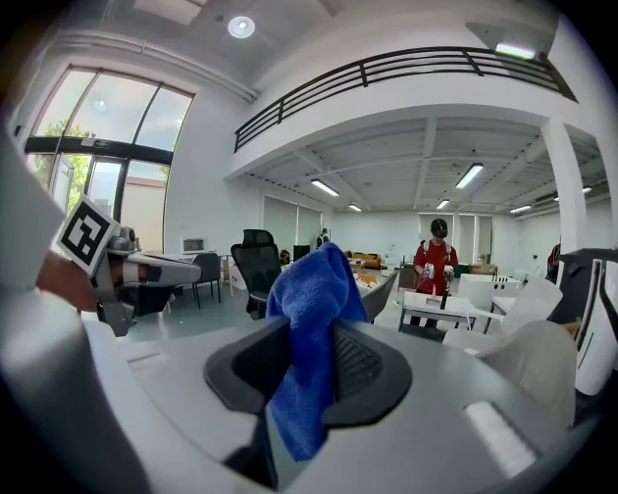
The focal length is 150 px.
- Tell me how far into the scene the point at column 292, row 166 sits, measured from the camera.
- roughly 2.95 m
- distance from camera to the point at column 269, row 247?
- roughly 1.47 m
- Order the point at column 414, row 189 and the point at column 218, row 183 by distance to the camera: which is closest?
- the point at column 218, row 183
- So how far away from us is the point at column 254, row 209 in this picture?
- roughly 3.65 m
